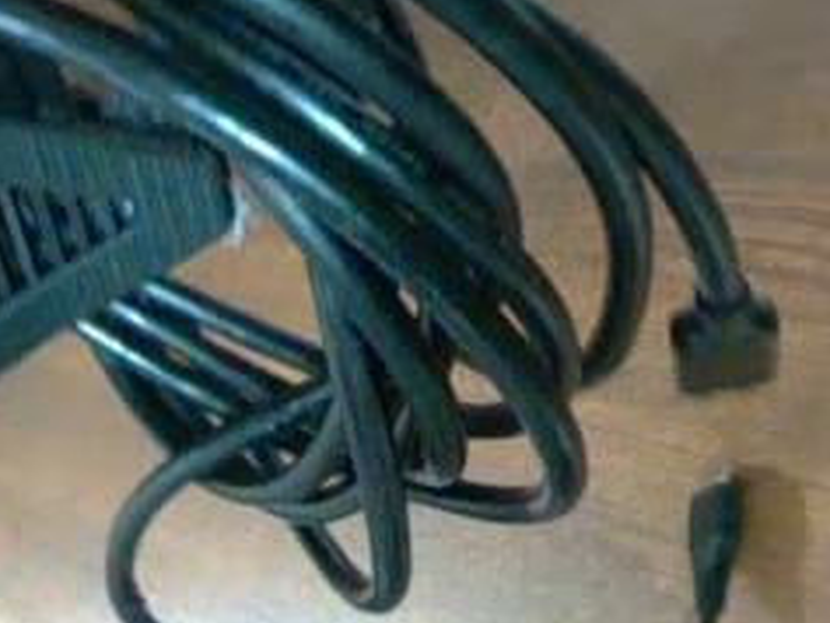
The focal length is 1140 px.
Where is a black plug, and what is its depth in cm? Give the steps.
Pixel: (716, 512)
Endpoints: (717, 484), (717, 614)
Apparent span = 614 - 484 = 130 px
Actual span ≈ 4.4 cm
Distance = focal length * actual span / apparent span = 1140 * 4.4 / 130 = 38.6 cm
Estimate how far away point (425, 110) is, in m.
0.14
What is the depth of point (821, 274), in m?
0.40
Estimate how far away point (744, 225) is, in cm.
42.9
